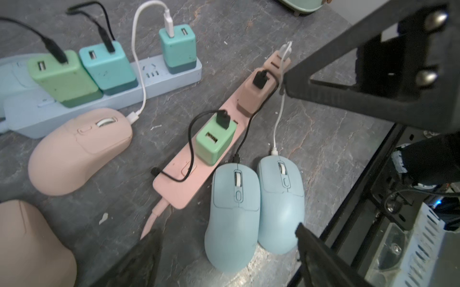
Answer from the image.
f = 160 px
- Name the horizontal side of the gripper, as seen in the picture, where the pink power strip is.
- Left.
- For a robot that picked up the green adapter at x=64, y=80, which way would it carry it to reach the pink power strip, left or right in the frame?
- Right.
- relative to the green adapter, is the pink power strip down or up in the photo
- Down.
